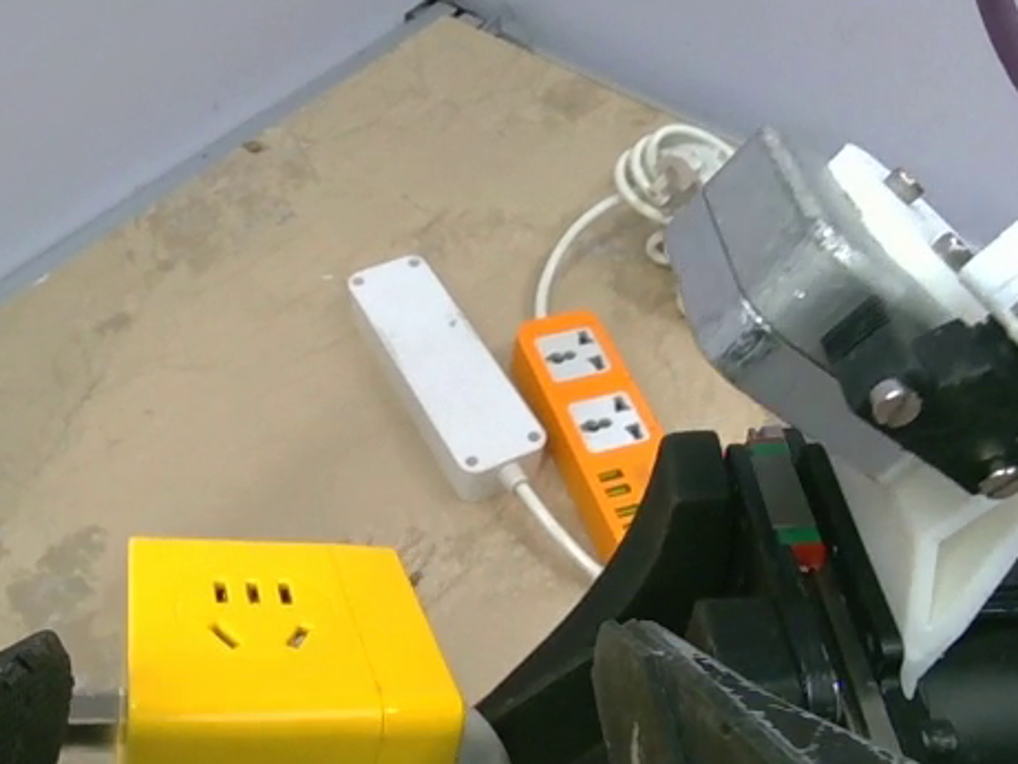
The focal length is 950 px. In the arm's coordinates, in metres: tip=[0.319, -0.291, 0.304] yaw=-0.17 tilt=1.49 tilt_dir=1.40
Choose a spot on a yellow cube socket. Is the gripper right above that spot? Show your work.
Yellow cube socket: at (290, 740)
Where the gripper would land: (359, 696)
Gap right in the image ≈ -0.011 m
Gap up in the image ≈ -0.009 m
Image right, in the arm's axes = (cos(yaw), sin(yaw)) = (cos(-0.17), sin(-0.17)) = (0.986, -0.169)
Image up, in the arm's axes = (-sin(yaw), cos(yaw)) = (0.169, 0.986)
Move = gap right × image right + gap up × image up = -0.011 × (0.986, -0.169) + (-0.009) × (0.169, 0.986) = (-0.012, -0.007) m
New position = tip + move = (0.319, -0.291) + (-0.012, -0.007) = (0.307, -0.298) m
Distance to move = √((-0.012)² + (-0.007)²) = 0.014 m
Lined up (within 0.02 m)? 0.014 < 0.02, so yes
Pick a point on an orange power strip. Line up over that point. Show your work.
Orange power strip: at (575, 385)
Where the gripper would land: (359, 696)
Gap right in the image ≈ 0.092 m
Gap up in the image ≈ 0.279 m
Image right, in the arm's axes = (cos(yaw), sin(yaw)) = (cos(-0.17), sin(-0.17)) = (0.986, -0.169)
Image up, in the arm's axes = (-sin(yaw), cos(yaw)) = (0.169, 0.986)
Move = gap right × image right + gap up × image up = 0.092 × (0.986, -0.169) + 0.279 × (0.169, 0.986) = (0.138, 0.260) m
New position = tip + move = (0.319, -0.291) + (0.138, 0.260) = (0.457, -0.031) m
Distance to move = √(0.138² + 0.260²) = 0.294 m
Already lined up (within 0.02 m)? 0.294 ≥ 0.02, so no
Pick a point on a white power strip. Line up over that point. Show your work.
White power strip: at (484, 436)
Where the gripper would land: (359, 696)
Gap right in the image ≈ 0.041 m
Gap up in the image ≈ 0.245 m
Image right, in the arm's axes = (cos(yaw), sin(yaw)) = (cos(-0.17), sin(-0.17)) = (0.986, -0.169)
Image up, in the arm's axes = (-sin(yaw), cos(yaw)) = (0.169, 0.986)
Move = gap right × image right + gap up × image up = 0.041 × (0.986, -0.169) + 0.245 × (0.169, 0.986) = (0.082, 0.235) m
New position = tip + move = (0.319, -0.291) + (0.082, 0.235) = (0.401, -0.056) m
Distance to move = √(0.082² + 0.235²) = 0.249 m
Already lined up (within 0.02 m)? 0.249 ≥ 0.02, so no
